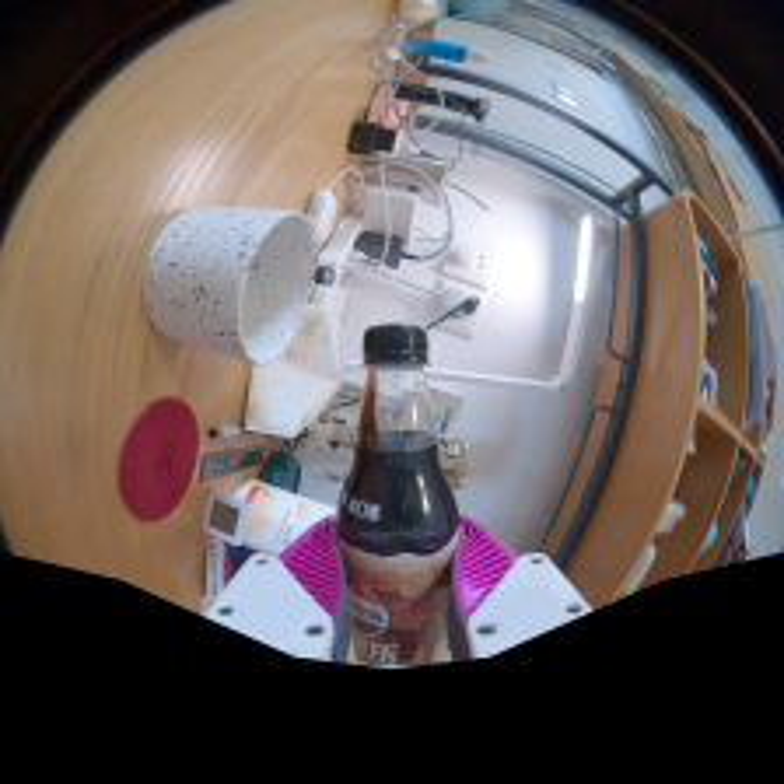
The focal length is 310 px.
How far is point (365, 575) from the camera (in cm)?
10.0
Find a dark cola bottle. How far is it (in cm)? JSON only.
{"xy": [397, 523], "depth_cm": 9.7}
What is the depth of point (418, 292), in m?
0.50
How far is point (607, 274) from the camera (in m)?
0.50
